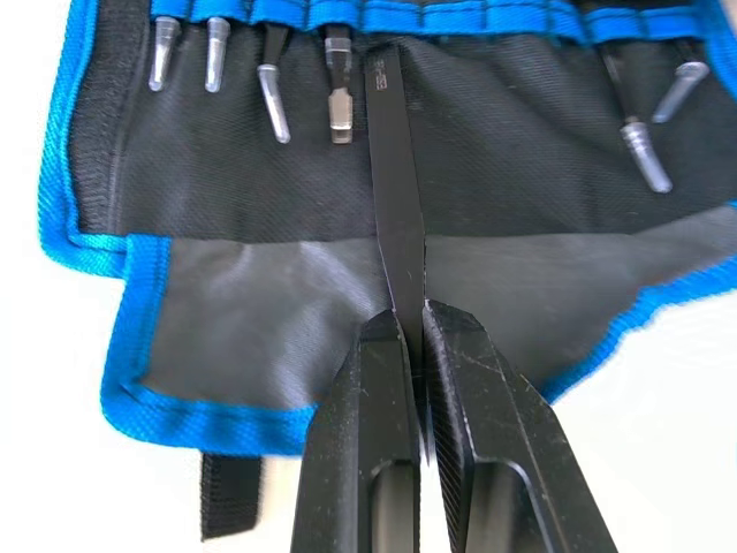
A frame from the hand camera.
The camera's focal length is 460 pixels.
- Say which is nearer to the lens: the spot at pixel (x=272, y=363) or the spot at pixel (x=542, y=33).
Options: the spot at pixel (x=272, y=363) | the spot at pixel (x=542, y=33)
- the spot at pixel (x=272, y=363)
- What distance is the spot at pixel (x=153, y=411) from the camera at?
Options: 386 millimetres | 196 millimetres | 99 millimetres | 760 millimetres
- 99 millimetres
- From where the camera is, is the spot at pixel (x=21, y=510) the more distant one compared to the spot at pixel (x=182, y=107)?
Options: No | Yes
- No
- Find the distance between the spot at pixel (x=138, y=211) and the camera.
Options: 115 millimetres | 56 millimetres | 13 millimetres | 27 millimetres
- 115 millimetres
